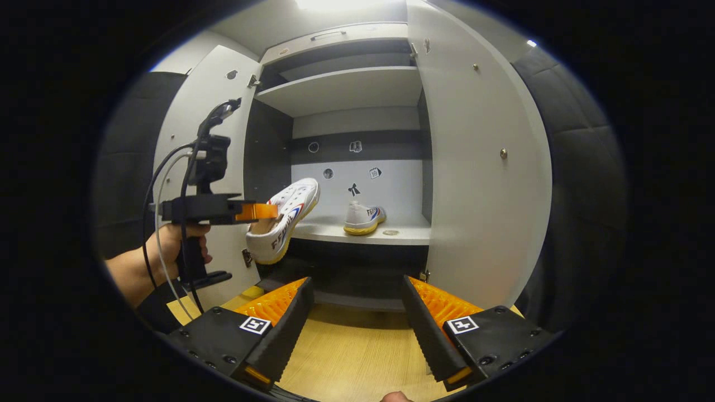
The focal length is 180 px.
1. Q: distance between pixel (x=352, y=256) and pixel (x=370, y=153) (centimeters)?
It comes to 42.1 centimeters.
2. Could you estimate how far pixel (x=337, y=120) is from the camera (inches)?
About 23.0 inches from the camera.
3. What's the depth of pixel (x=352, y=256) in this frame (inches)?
About 24.6 inches from the camera.
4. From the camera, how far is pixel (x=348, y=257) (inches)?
The depth is 24.7 inches.
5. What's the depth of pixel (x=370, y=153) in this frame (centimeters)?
58.8 centimeters or so.
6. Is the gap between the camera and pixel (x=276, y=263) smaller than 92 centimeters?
Yes.
